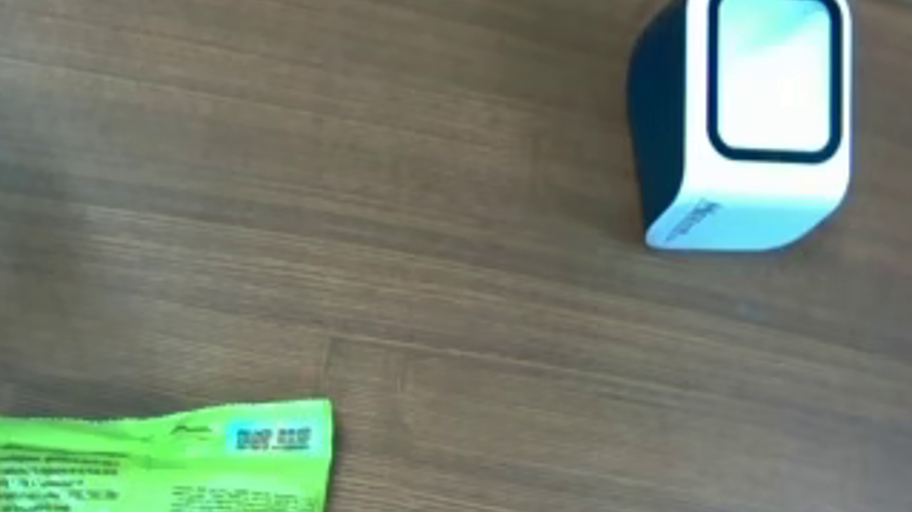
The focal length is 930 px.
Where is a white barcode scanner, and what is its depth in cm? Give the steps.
Location: (739, 67)
Edge pixels: (634, 46), (849, 106)
Apparent span = sqrt((849 - 634)**2 + (106 - 46)**2) = 223 px
True span ~ 10.5 cm
Depth = focal length * true span / apparent span = 930 * 10.5 / 223 = 43.8 cm
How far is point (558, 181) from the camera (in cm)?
48.1
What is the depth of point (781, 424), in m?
0.458
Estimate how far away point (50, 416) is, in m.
0.395
